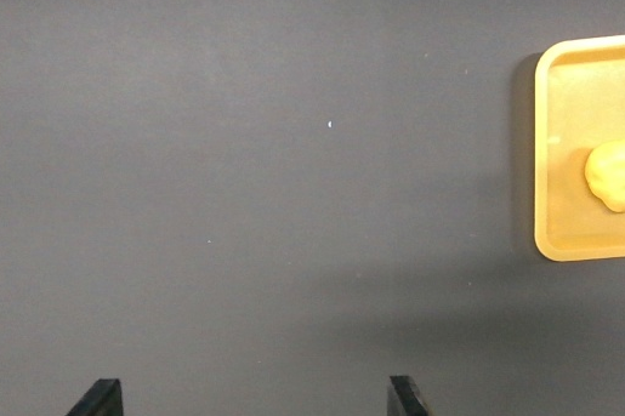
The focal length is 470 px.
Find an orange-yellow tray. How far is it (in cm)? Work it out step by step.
Pixel: (602, 87)
Endpoints: (603, 38), (603, 257)
Size in the image = 257 − 38 = 219 px
True size ≈ 26.2 cm
Distance from the camera = focal length × true size ÷ size in the image = 470 × 26.2 ÷ 219 = 56.2 cm
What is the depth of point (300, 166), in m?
0.60
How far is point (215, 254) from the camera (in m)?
0.63
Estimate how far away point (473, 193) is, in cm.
60.1
